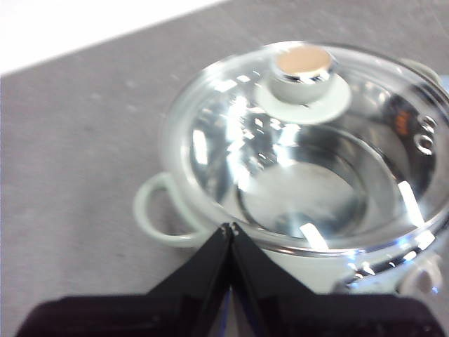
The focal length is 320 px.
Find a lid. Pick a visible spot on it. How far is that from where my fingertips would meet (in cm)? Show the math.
Where the fingertips would meet: pixel (229, 233), depth ≈ 13.3 cm
Lid: pixel (302, 116), depth ≈ 23.6 cm
Ahead = object depth − fingertip depth = 23.6 − 13.3 = 10.3 cm
Right of the fingertips ≈ 5.3 cm
Down from the fingertips ≈ -6.6 cm
Distance = √(ahead² + right² + down²) = √(10.3² + 5.3² + (-6.6)²) = 13.3 cm
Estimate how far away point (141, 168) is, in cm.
45.6
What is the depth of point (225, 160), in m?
0.340
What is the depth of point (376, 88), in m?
0.311
